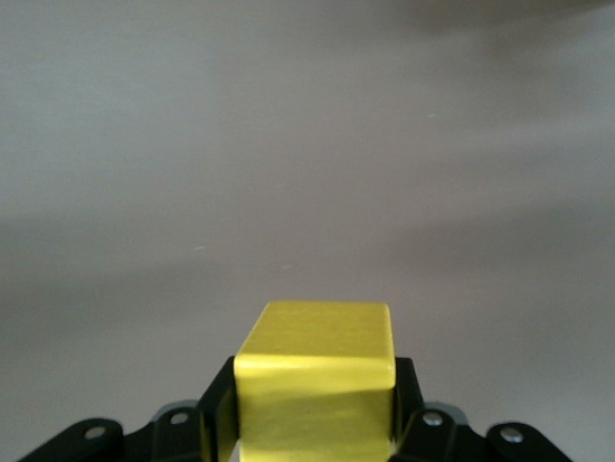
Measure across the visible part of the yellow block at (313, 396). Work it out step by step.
Physical span ≈ 4.8 cm
Opposite edges: (238, 396), (391, 396)
Apparent span = 391 - 238 = 153 px
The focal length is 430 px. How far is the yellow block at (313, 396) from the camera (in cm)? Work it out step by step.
Distance = focal length * physical span / apparent span = 430 * 4.8 / 153 = 13.5 cm
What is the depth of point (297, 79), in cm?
43.3
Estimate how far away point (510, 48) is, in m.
0.44
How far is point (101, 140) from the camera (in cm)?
43.8
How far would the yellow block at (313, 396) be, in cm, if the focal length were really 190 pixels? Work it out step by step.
Distance = focal length * physical span / apparent span = 190 * 4.8 / 153 = 6.0 cm
